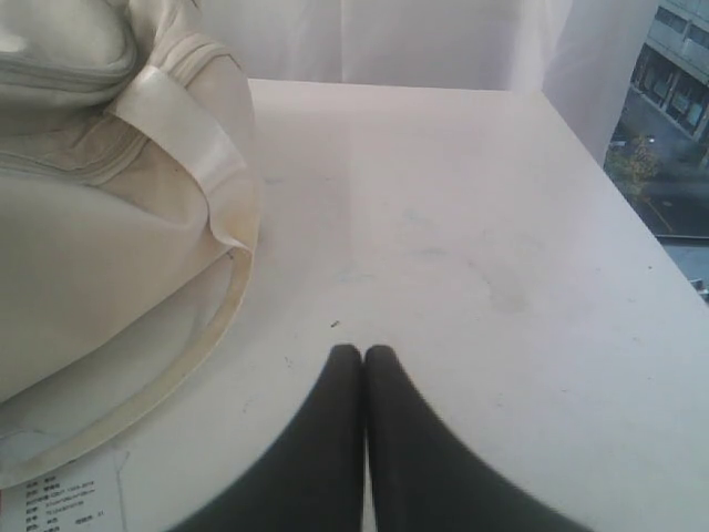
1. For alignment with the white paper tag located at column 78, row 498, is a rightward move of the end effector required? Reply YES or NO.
NO
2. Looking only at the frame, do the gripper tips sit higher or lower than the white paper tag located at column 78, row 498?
higher
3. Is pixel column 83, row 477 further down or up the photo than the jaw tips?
down
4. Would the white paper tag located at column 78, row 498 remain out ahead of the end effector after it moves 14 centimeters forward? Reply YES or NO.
NO
